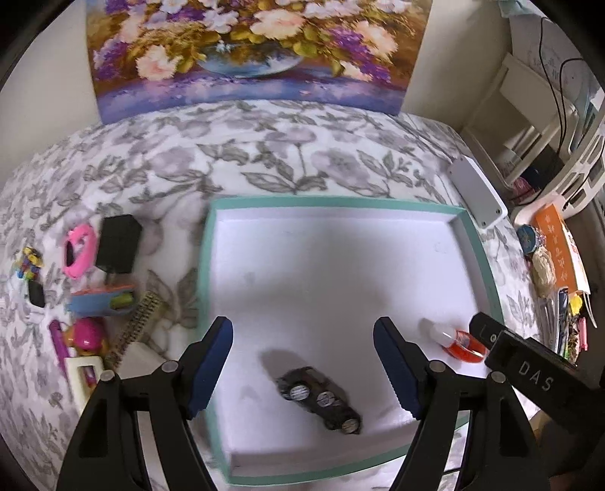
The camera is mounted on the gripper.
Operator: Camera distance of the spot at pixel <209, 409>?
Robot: 0.128 m or so.
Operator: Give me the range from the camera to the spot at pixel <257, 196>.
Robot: The camera is 0.198 m from the spot at pixel <257, 196>.
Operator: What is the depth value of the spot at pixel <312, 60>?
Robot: Maybe 0.273 m.
